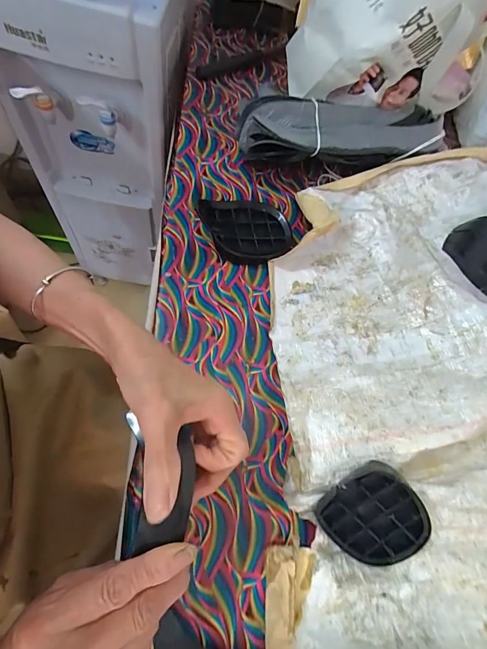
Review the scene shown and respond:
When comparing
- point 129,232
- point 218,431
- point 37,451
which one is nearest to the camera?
point 218,431

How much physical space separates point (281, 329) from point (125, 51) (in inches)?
18.19

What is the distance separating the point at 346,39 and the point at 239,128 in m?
0.194

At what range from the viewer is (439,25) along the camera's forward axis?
445mm

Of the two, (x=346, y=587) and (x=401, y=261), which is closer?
(x=346, y=587)

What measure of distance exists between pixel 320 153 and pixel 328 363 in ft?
0.983

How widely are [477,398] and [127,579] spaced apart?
0.349m

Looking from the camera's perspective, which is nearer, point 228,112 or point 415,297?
point 415,297

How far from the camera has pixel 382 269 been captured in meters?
0.463

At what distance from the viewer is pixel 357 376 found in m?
0.375

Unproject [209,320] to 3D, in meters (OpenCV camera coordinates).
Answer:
(-0.041, -0.005, 0.404)

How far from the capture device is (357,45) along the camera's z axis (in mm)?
482

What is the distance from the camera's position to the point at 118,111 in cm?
59.4

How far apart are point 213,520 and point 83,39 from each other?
2.027 ft

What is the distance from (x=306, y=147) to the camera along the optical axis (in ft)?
1.519

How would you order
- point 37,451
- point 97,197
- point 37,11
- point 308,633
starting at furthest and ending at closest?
point 97,197
point 37,11
point 37,451
point 308,633

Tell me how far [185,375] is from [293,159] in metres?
0.378

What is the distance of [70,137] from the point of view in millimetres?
665

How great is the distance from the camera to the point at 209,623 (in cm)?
29.6

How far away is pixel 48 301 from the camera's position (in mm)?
285

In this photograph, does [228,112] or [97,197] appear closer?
[228,112]

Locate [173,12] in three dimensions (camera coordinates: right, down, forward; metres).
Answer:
(-0.109, -0.490, 0.535)

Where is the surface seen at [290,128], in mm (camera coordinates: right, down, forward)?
(66, -274, 477)
